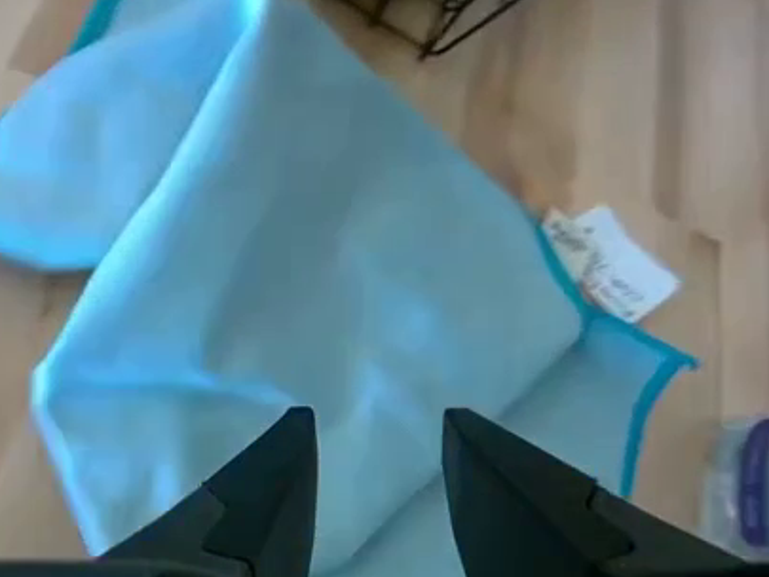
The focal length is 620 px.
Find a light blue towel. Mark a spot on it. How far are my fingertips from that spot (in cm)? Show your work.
Where the fingertips would meet: at (383, 434), depth ≈ 11.0 cm
Light blue towel: at (327, 276), depth ≈ 18.2 cm
Forward = object depth − fingertip depth = 18.2 − 11.0 = 7.2 cm
Right of the fingertips ≈ -1.0 cm
Down from the fingertips ≈ -3.4 cm
Straight-line distance = √(forward² + right² + down²) = √(7.2² + (-1.0)² + (-3.4)²) = 8.0 cm
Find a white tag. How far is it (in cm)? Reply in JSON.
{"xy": [631, 283], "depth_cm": 26.4}
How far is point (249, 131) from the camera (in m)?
0.17
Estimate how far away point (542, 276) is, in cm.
22.5
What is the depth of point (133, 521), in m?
0.16
